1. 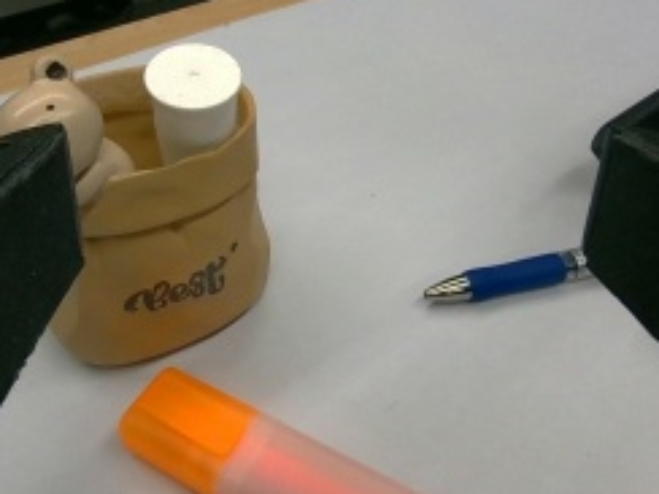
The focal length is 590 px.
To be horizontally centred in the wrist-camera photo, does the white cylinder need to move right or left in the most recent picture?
right
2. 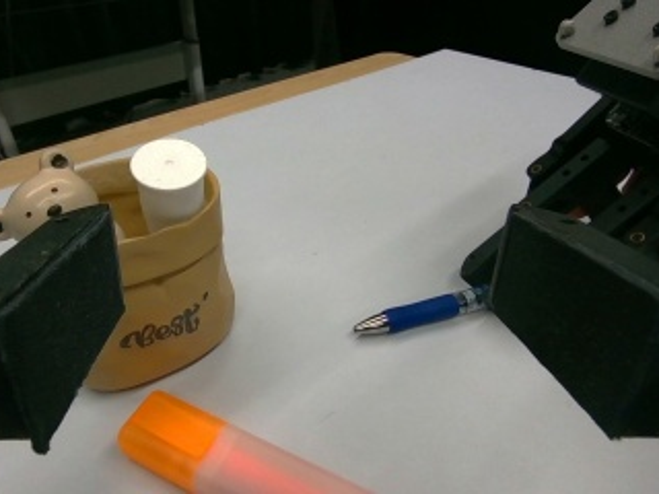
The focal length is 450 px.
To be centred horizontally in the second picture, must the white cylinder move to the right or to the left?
right
